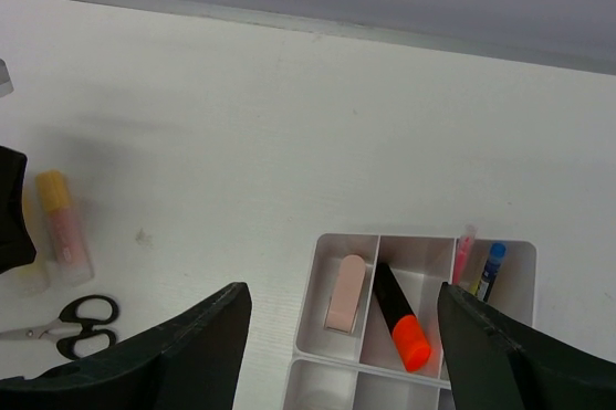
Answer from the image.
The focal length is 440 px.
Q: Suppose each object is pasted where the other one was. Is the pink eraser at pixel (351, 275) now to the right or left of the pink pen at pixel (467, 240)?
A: Right
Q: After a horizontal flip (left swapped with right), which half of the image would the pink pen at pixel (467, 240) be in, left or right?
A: Left
